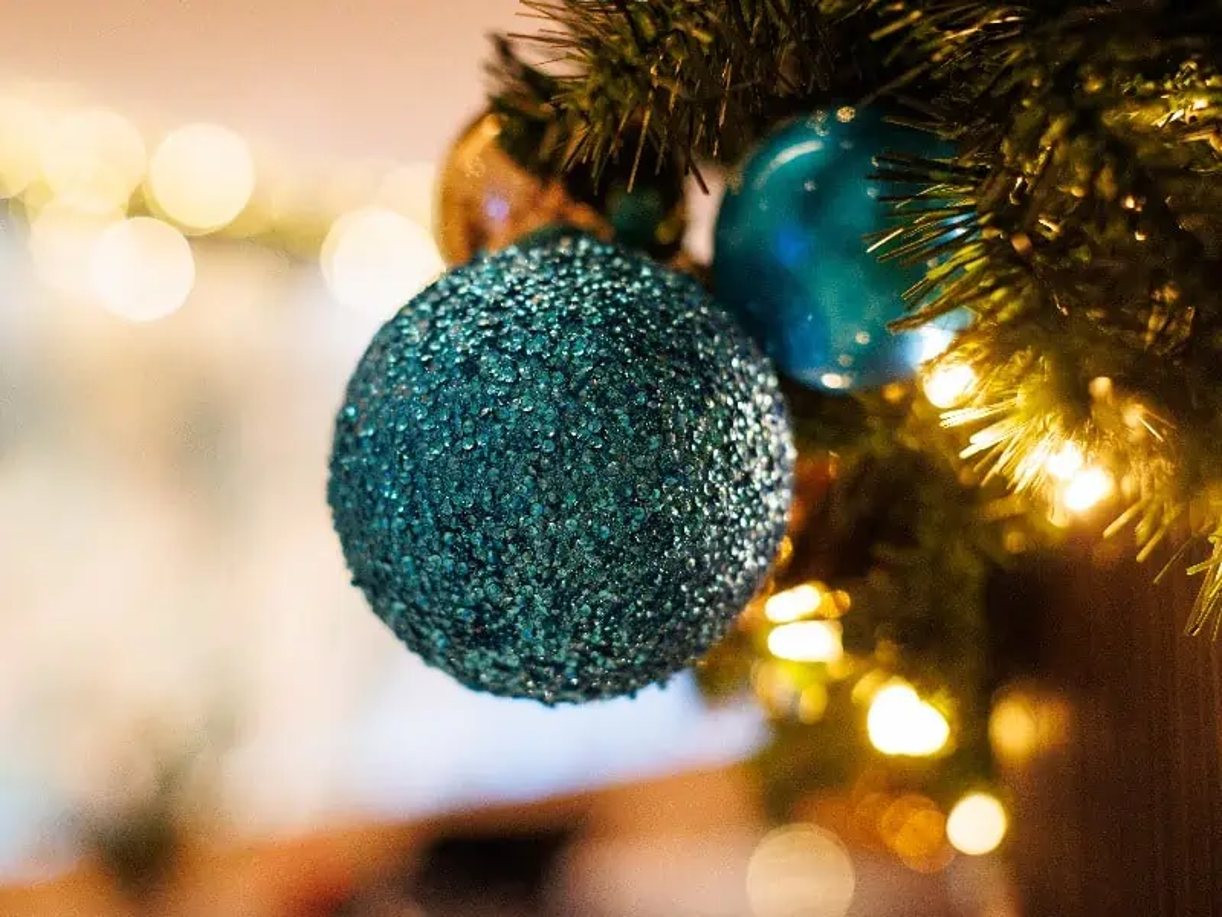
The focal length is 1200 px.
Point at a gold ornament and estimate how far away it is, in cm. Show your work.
Position in the image: (498, 197)
Edges: (439, 182), (610, 226)
Span in the image = sqrt((610 - 439)^2 + (226 - 182)^2) = 177 px
Physical span: about 4.5 cm
Distance from the camera = focal length * physical span / span in the image = 1200 * 4.5 / 177 = 30.5 cm
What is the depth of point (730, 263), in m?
0.28
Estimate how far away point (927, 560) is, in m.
0.34
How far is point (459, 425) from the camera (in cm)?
23.4
